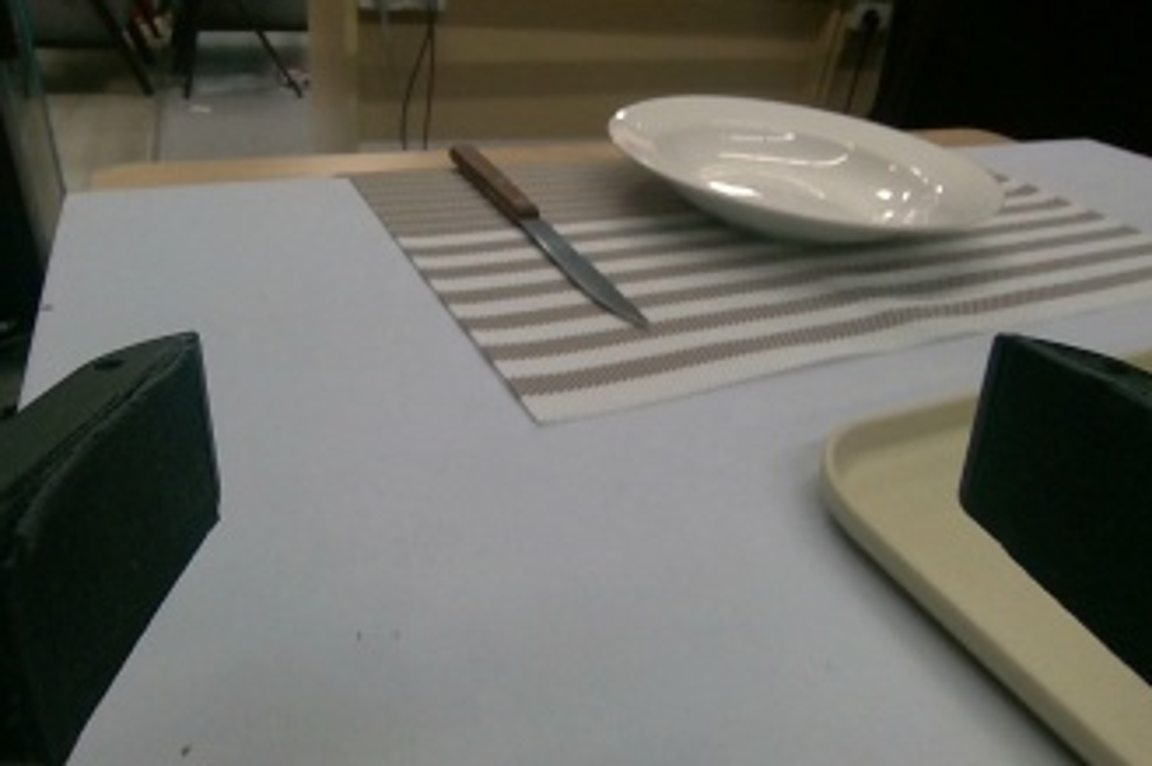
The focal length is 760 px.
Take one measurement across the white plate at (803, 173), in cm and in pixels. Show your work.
Real size ~ 20.0 cm
Opposite edges: (611, 135), (996, 212)
Apparent size = sqrt((996 - 611)**2 + (212 - 135)**2) = 393 px
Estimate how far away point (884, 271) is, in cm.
38.3
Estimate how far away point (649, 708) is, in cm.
16.9
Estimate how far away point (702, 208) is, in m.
0.40
